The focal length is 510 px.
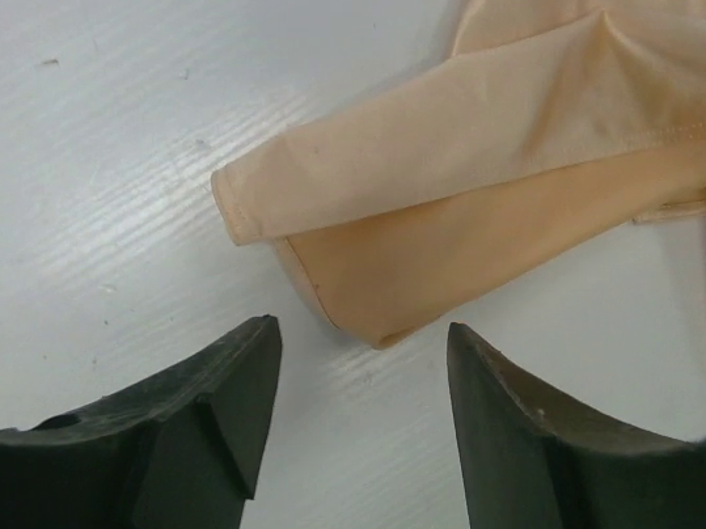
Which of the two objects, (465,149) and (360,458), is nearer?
(465,149)

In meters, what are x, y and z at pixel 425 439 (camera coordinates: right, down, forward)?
(0.033, 0.080, 0.233)

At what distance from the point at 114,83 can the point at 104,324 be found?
9.6cm

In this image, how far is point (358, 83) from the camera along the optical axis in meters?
0.210

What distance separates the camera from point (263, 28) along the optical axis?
20.5 cm

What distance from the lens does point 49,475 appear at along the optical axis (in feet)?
0.166

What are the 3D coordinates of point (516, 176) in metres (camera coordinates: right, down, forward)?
(0.067, -0.036, 0.206)

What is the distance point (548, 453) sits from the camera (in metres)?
0.059

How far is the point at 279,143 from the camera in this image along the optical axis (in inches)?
7.65

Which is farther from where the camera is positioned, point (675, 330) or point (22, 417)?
point (675, 330)

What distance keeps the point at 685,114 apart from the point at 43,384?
0.294 meters

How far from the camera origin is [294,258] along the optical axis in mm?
215

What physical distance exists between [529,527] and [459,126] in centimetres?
15.8

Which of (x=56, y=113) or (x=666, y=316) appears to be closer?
(x=56, y=113)

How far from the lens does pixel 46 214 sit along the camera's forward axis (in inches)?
8.11

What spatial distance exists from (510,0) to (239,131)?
0.390 feet

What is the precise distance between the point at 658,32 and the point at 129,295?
247mm

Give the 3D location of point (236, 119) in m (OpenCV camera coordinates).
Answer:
(-0.046, -0.058, 0.208)

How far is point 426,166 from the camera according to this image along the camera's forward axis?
197mm

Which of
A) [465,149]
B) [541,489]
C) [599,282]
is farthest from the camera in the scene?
[599,282]

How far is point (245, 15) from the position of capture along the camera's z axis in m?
0.204

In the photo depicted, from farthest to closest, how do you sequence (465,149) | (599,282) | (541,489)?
(599,282) > (465,149) > (541,489)

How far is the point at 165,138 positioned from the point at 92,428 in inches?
6.27
